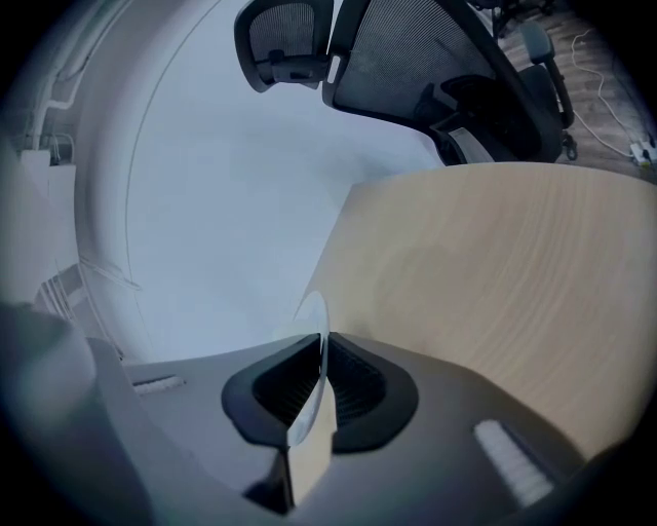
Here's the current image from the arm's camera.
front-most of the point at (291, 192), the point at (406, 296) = The point at (406, 296)
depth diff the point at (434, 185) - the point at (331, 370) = 12.8 cm
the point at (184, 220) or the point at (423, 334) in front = The point at (423, 334)
